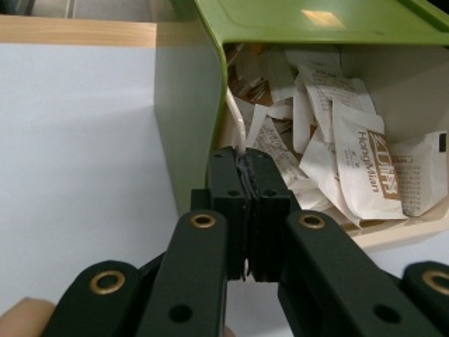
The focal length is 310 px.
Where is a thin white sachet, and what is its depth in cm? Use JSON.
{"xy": [418, 153], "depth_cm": 16.9}
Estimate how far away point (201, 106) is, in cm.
11.1
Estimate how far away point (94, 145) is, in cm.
23.0
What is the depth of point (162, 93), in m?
0.216
